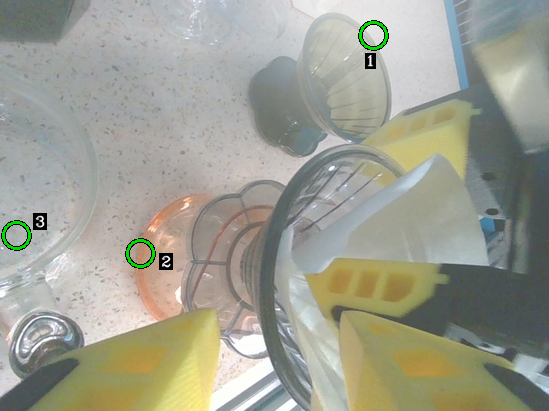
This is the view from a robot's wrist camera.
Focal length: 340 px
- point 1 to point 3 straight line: 0.443 m
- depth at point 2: 0.235 m
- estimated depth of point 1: 0.436 m
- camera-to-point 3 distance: 0.193 m
